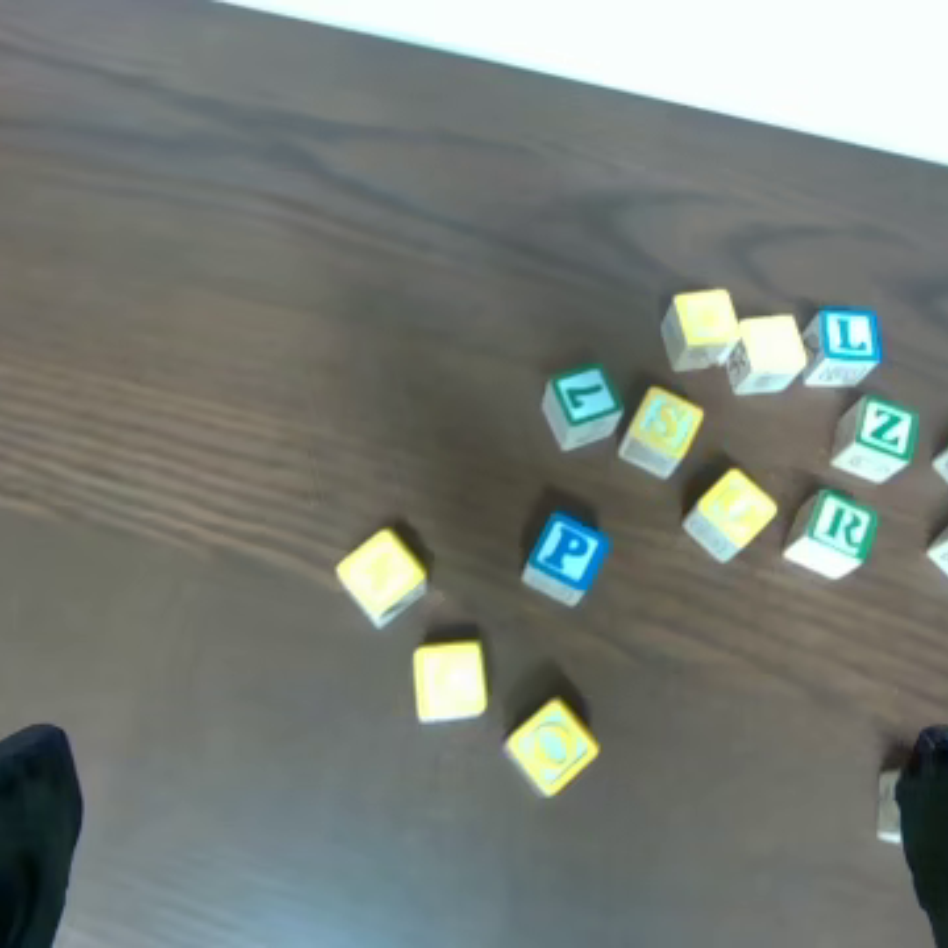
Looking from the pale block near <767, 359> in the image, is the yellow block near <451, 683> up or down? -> Down.
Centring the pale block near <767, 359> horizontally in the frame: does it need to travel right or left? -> Left.
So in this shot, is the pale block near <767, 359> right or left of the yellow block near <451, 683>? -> Right.
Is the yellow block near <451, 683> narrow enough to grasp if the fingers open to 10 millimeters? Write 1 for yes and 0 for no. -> 0
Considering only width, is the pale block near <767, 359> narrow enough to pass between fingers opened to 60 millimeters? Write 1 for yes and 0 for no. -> 1
